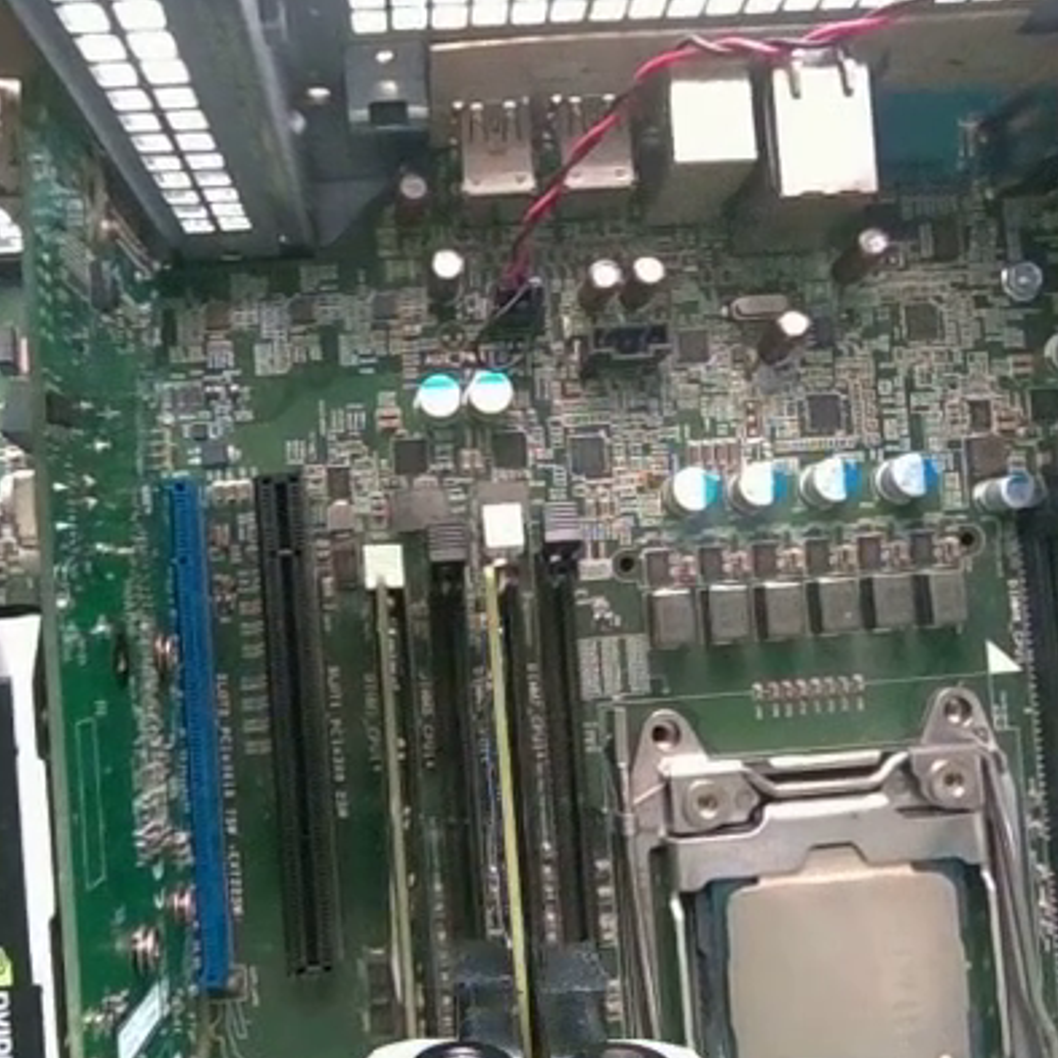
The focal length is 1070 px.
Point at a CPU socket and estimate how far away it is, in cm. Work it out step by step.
Location: (852, 959)
Endpoints: (623, 942), (1030, 911)
Apparent span = √((1030 - 623)² + (942 - 911)²) = 408 px
Physical span ≈ 7.7 cm
Distance = focal length × physical span / apparent span = 1070 × 7.7 / 408 = 20.2 cm
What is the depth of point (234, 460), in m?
0.200
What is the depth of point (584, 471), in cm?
20.1
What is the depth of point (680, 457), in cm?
20.3
